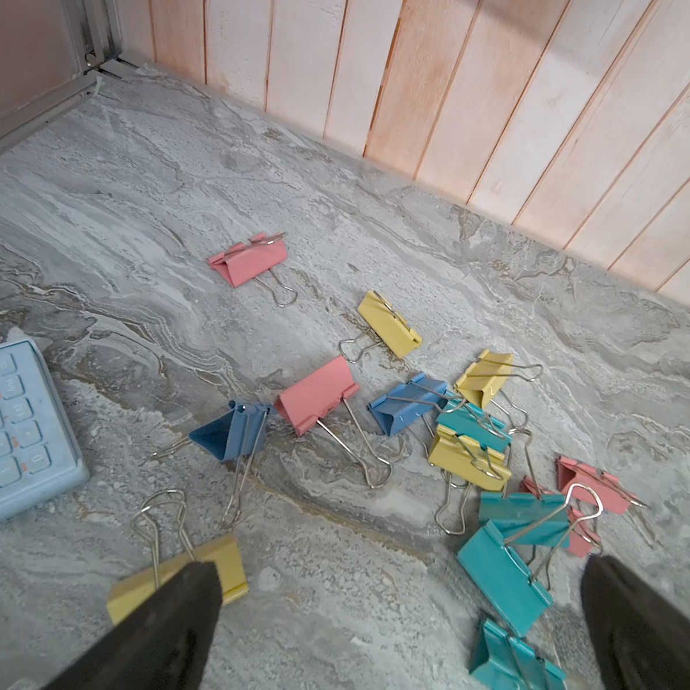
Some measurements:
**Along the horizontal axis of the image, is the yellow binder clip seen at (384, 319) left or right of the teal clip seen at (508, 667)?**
Left.

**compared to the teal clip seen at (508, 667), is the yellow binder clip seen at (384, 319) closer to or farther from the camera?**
Farther.

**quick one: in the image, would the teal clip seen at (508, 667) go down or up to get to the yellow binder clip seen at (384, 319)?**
Up.

